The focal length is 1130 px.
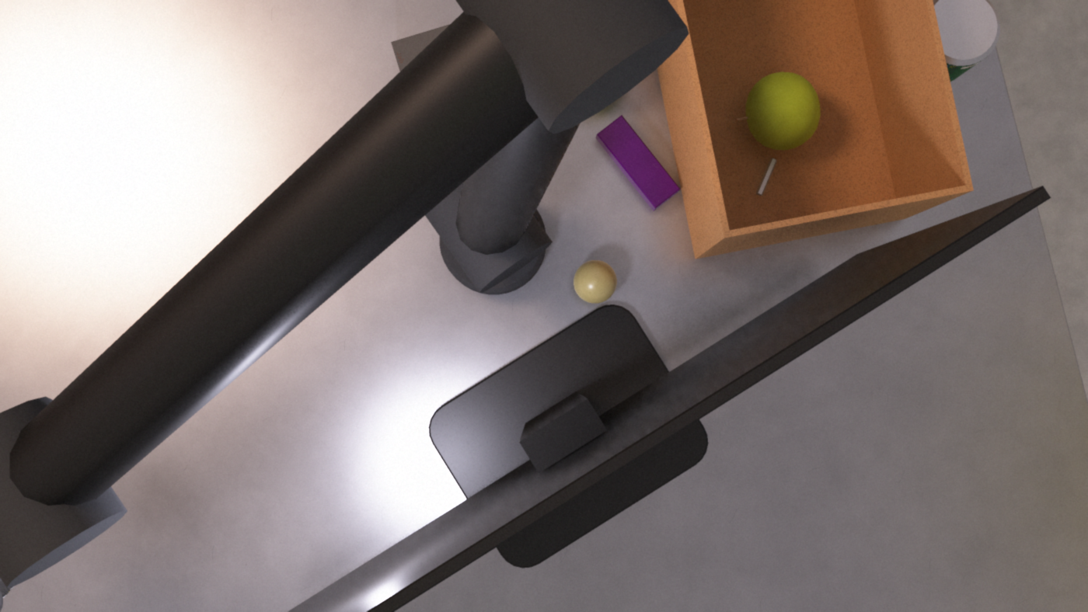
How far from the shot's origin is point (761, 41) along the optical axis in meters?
1.067

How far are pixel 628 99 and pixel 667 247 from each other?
0.144 metres

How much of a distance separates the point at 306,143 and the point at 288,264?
55.7 centimetres

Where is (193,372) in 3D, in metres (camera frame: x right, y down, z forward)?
(-0.176, 0.033, 0.568)

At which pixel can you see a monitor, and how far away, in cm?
(636, 425), 69.4 cm

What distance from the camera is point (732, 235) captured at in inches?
34.97

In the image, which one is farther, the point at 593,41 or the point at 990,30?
the point at 990,30

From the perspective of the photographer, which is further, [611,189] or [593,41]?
[611,189]

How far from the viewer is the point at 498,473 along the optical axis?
1.037 m

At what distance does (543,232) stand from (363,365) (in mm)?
234

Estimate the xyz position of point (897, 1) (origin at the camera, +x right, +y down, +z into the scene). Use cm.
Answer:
(30.0, -25.8, 95.9)

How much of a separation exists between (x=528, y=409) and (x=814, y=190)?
33.7 centimetres

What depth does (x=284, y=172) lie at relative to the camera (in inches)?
41.82

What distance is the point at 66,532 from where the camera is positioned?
61.9cm

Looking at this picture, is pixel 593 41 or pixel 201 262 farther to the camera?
pixel 201 262

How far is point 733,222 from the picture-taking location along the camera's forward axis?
1.057 meters

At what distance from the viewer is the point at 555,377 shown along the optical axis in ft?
3.418

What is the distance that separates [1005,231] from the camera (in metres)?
1.060
